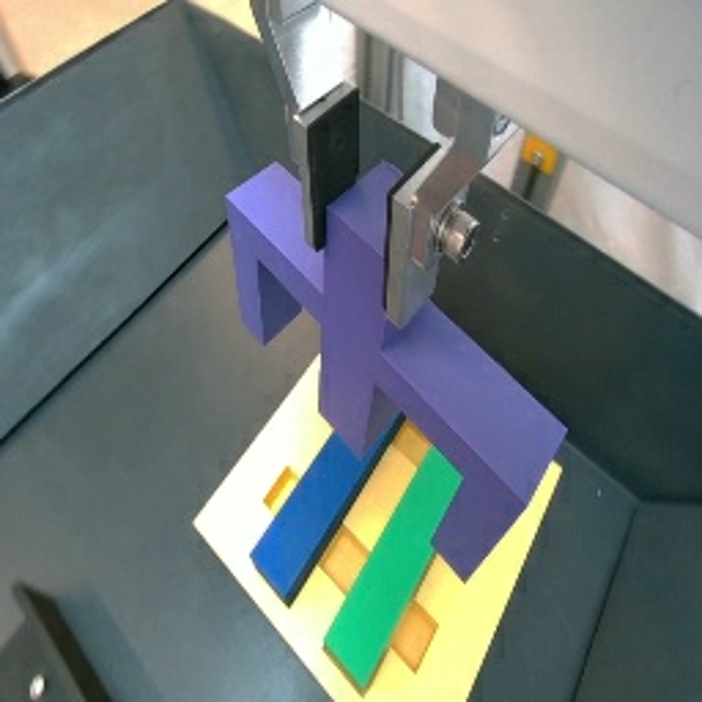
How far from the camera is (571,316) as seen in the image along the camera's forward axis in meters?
0.397

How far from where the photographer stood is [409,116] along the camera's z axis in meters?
0.553

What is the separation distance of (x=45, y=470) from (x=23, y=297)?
0.141 meters

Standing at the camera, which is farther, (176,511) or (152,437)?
(152,437)

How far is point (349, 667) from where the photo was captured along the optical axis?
293 millimetres

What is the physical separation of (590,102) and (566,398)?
421 millimetres

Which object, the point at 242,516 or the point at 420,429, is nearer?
the point at 420,429

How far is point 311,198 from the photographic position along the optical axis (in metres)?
0.145

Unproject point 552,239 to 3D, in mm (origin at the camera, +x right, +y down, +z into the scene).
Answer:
(187, -74, 380)

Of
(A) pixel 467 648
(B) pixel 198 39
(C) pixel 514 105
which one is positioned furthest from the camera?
(B) pixel 198 39

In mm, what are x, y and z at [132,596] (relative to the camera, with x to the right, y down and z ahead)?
(-191, 168, 385)

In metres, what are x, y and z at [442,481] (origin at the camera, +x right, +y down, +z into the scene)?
(0.081, 0.080, 0.347)

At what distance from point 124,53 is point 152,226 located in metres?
0.157

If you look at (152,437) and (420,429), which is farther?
(152,437)

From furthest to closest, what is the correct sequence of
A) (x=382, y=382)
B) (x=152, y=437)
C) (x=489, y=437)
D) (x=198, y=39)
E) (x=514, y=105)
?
(x=198, y=39) → (x=152, y=437) → (x=382, y=382) → (x=489, y=437) → (x=514, y=105)

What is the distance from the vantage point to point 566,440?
0.448 metres

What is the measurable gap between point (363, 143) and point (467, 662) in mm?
380

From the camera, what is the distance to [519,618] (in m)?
0.378

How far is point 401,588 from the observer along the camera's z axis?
0.314 metres

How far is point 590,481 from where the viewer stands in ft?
1.411

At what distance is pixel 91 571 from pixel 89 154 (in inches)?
13.56

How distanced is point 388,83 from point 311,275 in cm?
42.3

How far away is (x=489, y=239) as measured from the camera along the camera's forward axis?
42.1 centimetres
